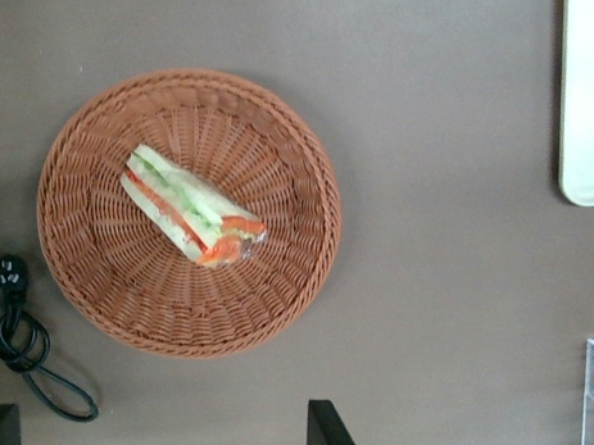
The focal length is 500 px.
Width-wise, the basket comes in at 29.5 cm.
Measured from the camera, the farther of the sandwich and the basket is the basket.
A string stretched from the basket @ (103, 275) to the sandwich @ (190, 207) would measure 15.7 cm.
